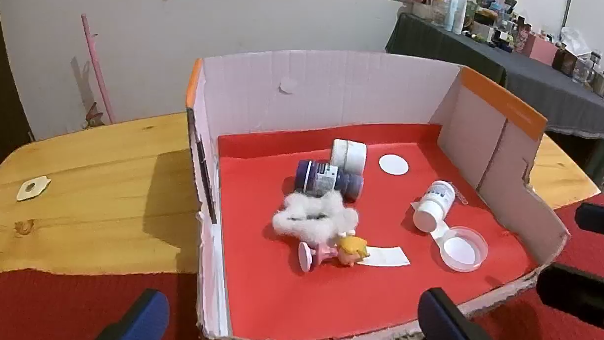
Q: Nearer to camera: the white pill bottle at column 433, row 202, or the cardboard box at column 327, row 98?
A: The white pill bottle
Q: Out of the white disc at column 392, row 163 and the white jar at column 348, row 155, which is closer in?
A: The white jar
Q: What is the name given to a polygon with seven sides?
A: A heptagon
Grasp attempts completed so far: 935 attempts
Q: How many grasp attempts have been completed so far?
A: A total of 935 grasp attempts have been completed so far.
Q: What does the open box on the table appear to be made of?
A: Cardboard
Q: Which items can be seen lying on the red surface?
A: Small containers, a fluffy white tuft, a small doll-like figure, a round lid and white paper pieces
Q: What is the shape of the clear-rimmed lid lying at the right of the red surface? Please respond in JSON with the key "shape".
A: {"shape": "round"}
